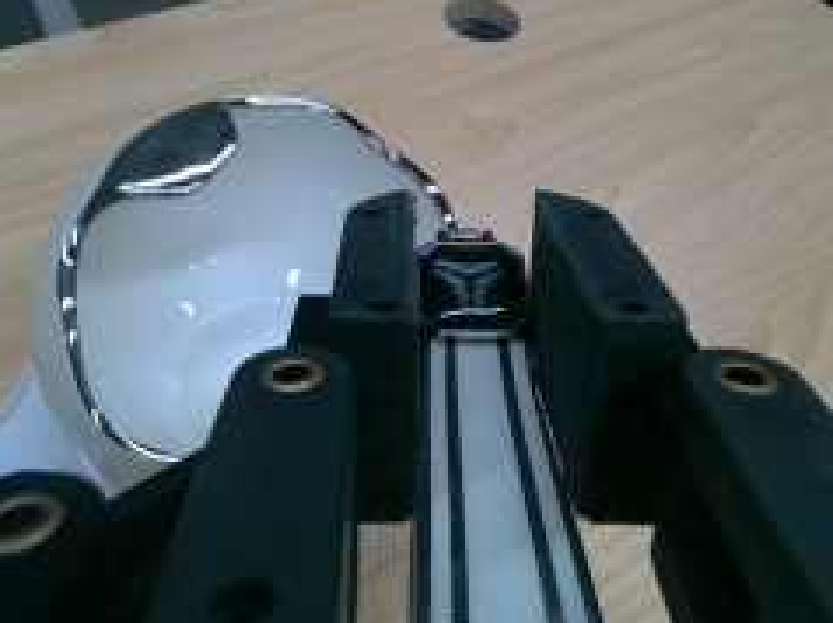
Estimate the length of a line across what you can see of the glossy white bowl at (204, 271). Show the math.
True size ≈ 12.7 cm
Opposite edges: (47, 399), (353, 122)
Size in pixels = √((353 - 47)² + (399 - 122)²) = 413 px
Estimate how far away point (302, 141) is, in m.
0.27
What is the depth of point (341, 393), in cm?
6.9
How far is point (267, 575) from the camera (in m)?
0.05
